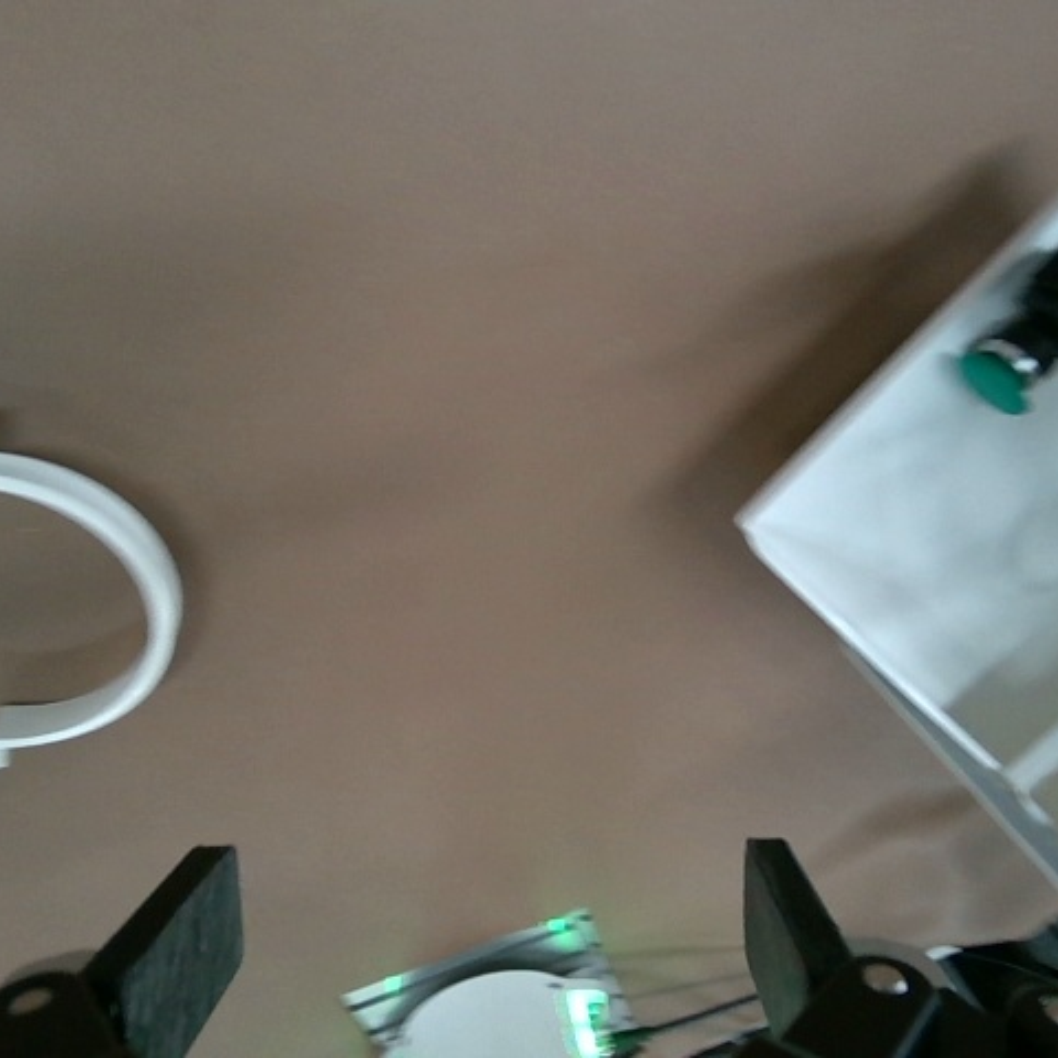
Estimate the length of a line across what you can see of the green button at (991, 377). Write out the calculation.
Actual span ≈ 3.9 cm
Edges: (964, 353), (1027, 408)
Span in the image = sqrt((1027 - 964)^2 + (408 - 353)^2) = 84 px
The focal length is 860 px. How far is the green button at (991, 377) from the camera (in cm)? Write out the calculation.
Distance from the camera = focal length * actual span / span in the image = 860 * 3.9 / 84 = 39.9 cm
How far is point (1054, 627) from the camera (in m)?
0.476
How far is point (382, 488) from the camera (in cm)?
44.5
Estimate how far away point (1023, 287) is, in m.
0.388
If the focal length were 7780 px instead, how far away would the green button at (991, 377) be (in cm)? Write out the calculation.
Distance from the camera = focal length * actual span / span in the image = 7780 * 3.9 / 84 = 361.2 cm
